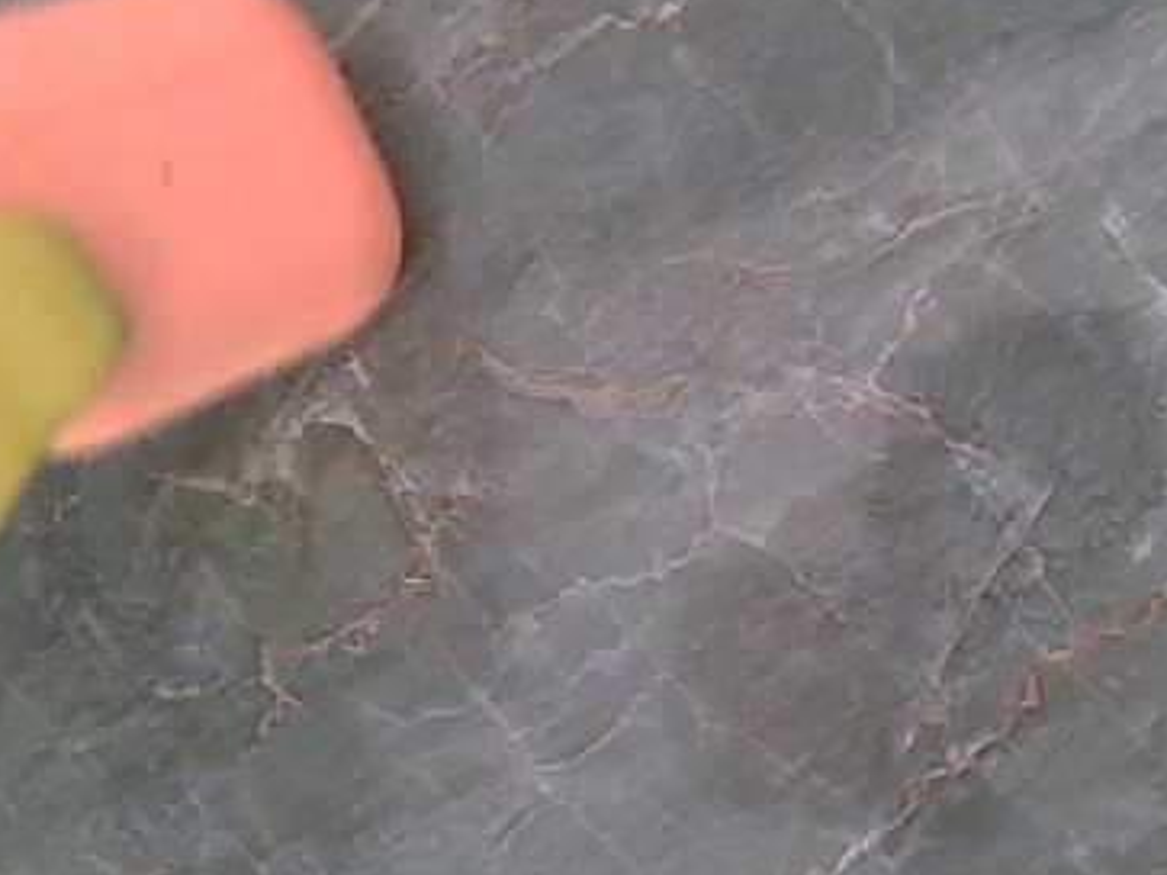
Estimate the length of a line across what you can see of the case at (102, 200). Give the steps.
Real size: about 4.7 cm
Endpoints: (13, 3), (196, 407)
Apparent size = sqrt((196 - 13)^2 + (407 - 3)^2) = 444 px
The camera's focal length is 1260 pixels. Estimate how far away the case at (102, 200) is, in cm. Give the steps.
Depth = focal length * real size / apparent size = 1260 * 4.7 / 444 = 13.3 cm
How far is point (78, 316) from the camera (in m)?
0.118
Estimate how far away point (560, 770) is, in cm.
16.7
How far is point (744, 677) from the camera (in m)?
0.158
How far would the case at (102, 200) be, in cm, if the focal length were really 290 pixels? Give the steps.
Depth = focal length * real size / apparent size = 290 * 4.7 / 444 = 3.1 cm
